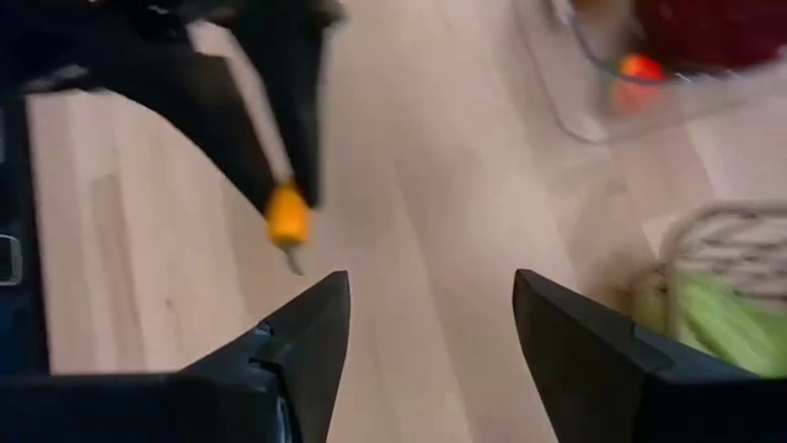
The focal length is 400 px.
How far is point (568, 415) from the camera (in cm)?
8.0
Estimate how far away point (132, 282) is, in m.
0.33
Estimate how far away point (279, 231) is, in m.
0.15
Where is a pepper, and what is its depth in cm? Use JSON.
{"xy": [289, 214], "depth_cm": 14.9}
